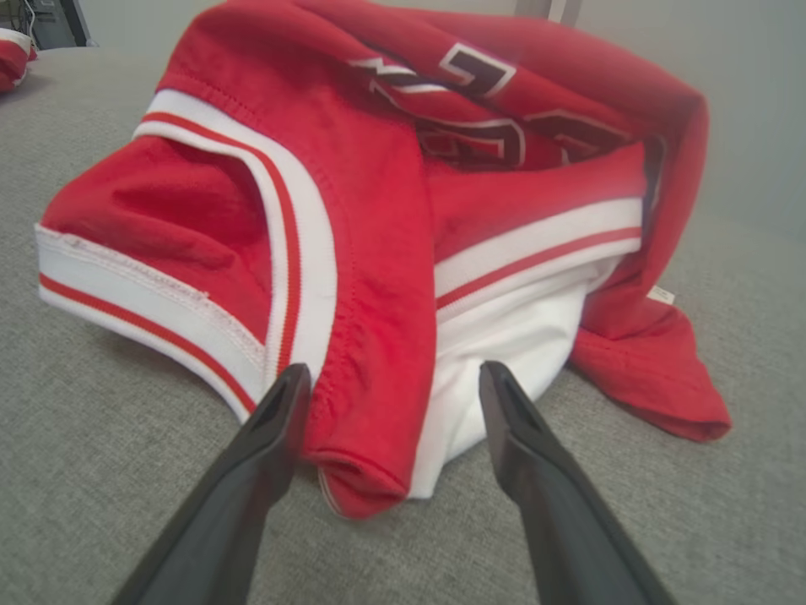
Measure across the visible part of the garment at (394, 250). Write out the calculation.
Actual size ≈ 20.1 cm
Opposite edges: (40, 278), (681, 229)
Size in pixels = √((681 − 40)² + (278 − 229)²) = 643 px
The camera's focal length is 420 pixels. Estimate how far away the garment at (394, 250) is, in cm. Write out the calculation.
Distance from the camera = focal length × actual size / size in pixels = 420 × 20.1 / 643 = 13.1 cm
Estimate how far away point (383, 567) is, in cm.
10.4
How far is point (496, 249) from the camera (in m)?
0.128
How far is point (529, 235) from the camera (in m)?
0.128
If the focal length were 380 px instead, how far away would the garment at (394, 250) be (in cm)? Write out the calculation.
Distance from the camera = focal length × actual size / size in pixels = 380 × 20.1 / 643 = 11.9 cm
